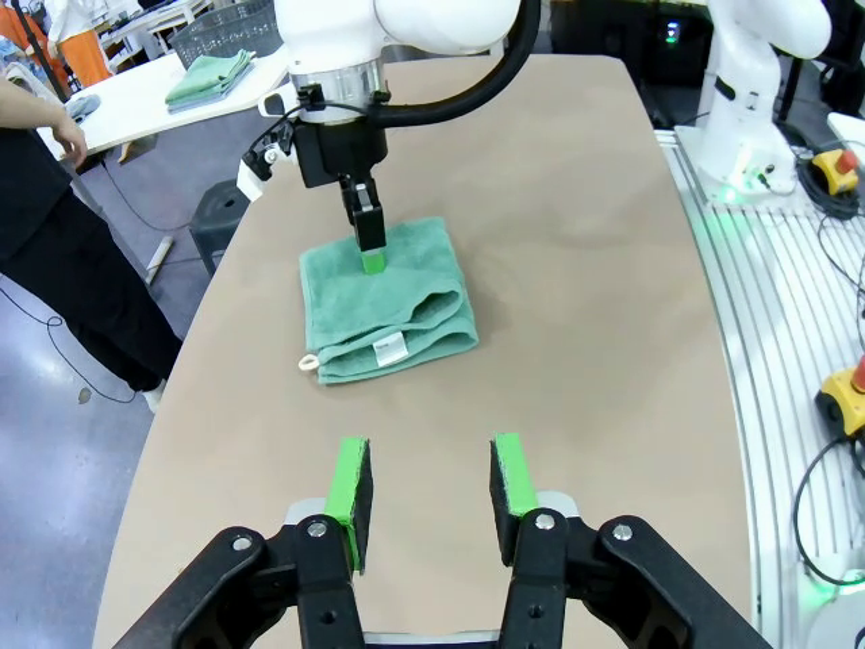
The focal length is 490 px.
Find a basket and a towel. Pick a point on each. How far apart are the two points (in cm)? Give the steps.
Basket: pixel (241, 20), depth ≈ 98.0 cm
Towel: pixel (393, 290), depth ≈ 49.4 cm
Gap in the image plane ≈ 85.0 cm
Depth gap = 98.0 - 49.4 = 48.6 cm
Straight-line distance = sqrt(gap in the image plane^2 + depth gap^2) = sqrt(85.0^2 + 48.6^2) = 97.9 cm
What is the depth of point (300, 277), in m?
0.570
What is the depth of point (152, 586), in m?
0.373
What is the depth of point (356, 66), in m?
0.374
